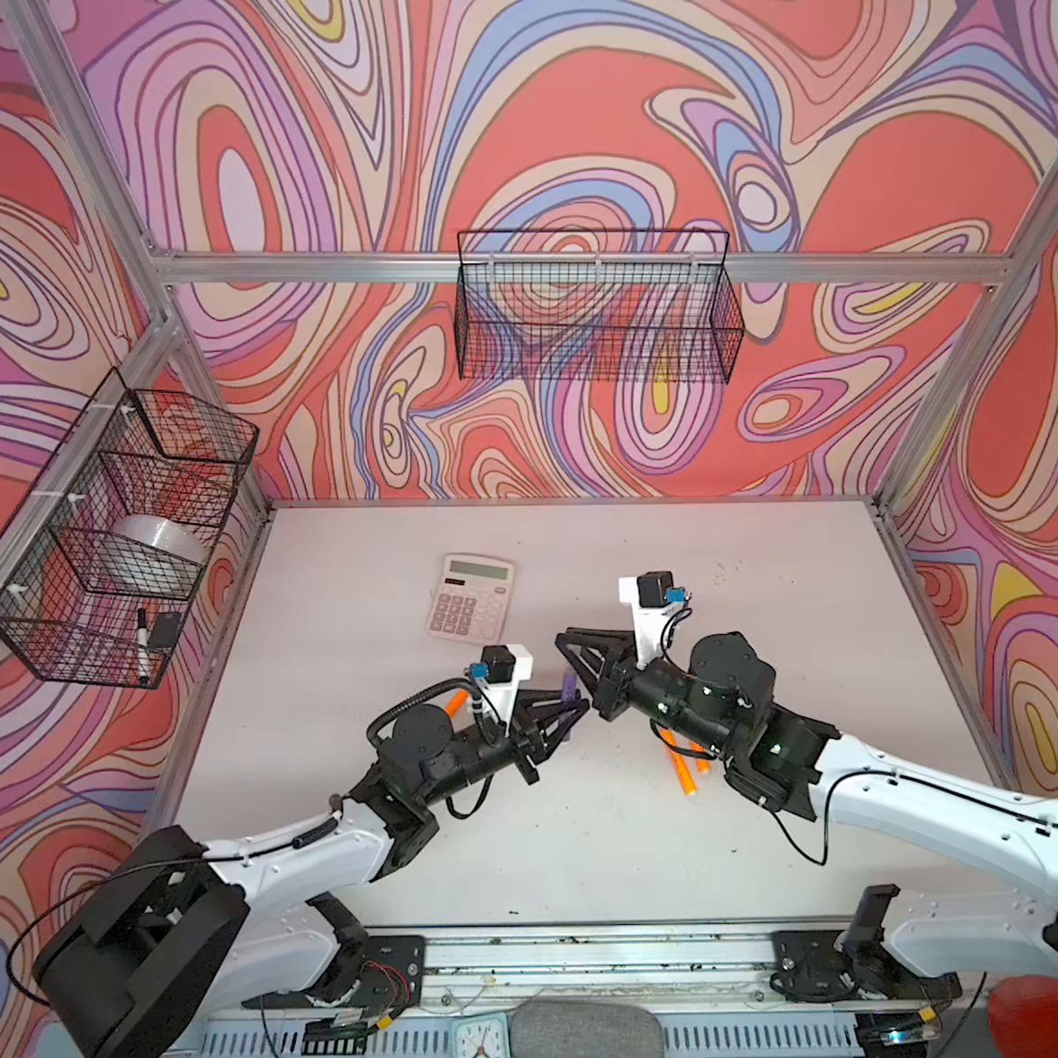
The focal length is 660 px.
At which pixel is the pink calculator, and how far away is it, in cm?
(469, 602), 106.3 cm
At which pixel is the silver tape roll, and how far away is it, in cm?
(173, 539), 74.6 cm
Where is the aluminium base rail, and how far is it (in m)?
(691, 968), 0.760 m
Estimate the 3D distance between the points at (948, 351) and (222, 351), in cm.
116.0
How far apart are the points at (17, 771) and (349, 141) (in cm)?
82.5
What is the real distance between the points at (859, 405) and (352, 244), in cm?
86.6
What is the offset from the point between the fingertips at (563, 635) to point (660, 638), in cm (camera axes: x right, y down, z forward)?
9.5, -0.4, -5.9
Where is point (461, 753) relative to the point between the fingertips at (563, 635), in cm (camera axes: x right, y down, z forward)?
-10.6, 11.8, -4.0
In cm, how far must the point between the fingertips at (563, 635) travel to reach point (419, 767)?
20.5
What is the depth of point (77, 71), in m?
0.752
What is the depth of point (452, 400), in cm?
111.4
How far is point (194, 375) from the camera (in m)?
1.028
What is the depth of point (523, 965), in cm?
75.7
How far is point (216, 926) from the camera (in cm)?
42.0
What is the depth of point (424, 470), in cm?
122.3
